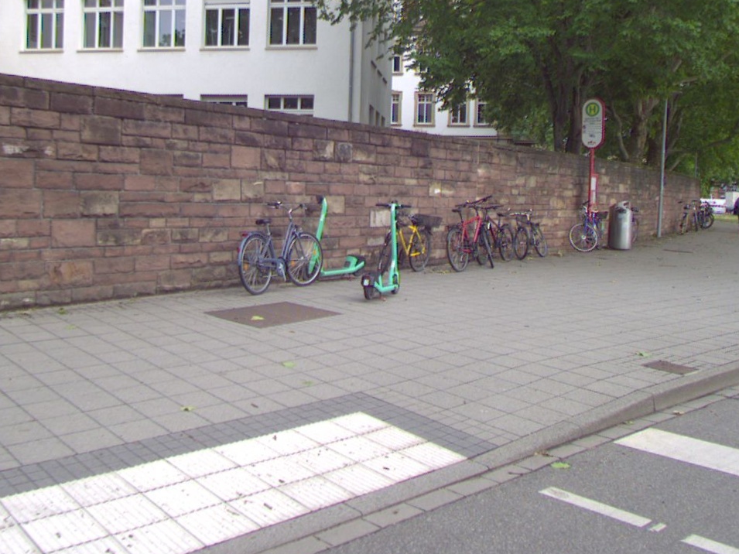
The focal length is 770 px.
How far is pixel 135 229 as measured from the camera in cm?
839

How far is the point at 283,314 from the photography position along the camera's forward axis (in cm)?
797

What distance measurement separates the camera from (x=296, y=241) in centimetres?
1030

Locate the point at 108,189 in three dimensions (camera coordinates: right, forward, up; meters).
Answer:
(-2.84, 8.08, 0.90)

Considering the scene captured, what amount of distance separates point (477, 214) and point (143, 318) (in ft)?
25.2

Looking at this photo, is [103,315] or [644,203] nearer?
[103,315]

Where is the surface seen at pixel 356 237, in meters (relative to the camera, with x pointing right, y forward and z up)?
(-0.22, 11.77, 0.58)

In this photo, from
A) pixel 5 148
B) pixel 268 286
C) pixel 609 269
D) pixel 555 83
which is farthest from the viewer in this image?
pixel 555 83

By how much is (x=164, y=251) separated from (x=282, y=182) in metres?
2.17

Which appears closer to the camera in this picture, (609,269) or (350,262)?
(350,262)

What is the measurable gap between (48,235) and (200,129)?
2328mm

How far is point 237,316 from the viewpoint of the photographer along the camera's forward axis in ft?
25.2

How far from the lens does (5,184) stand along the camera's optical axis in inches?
280

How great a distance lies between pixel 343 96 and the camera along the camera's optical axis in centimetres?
2472

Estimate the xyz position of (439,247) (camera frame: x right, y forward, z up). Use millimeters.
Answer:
(1219, 13873, 518)

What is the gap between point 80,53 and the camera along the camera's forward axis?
84.3ft

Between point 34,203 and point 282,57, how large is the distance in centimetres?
1857

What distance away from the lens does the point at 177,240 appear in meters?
8.91

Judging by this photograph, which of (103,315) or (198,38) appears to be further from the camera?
(198,38)

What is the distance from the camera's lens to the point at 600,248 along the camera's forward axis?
19.1 metres

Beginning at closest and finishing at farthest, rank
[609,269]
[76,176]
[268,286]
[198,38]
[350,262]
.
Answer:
[76,176], [268,286], [350,262], [609,269], [198,38]

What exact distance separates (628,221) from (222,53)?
13.7 meters

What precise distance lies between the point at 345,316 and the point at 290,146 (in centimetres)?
332
